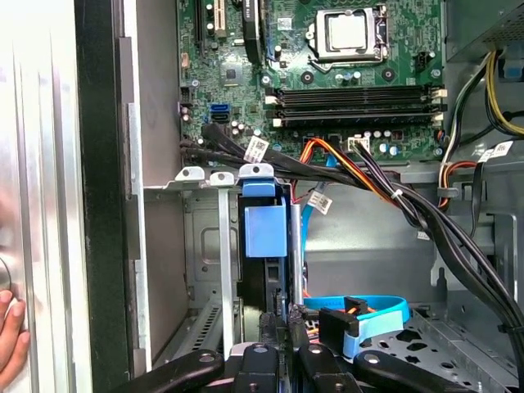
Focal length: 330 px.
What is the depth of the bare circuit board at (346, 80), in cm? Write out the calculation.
Actual size ~ 24.2 cm
Opposite edges: (180, 80), (441, 80)
Apparent size = 441 - 180 = 261 px
Distance = focal length * actual size / apparent size = 330 * 24.2 / 261 = 30.6 cm
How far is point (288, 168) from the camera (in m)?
0.24
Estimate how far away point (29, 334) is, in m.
0.34
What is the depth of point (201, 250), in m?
0.32
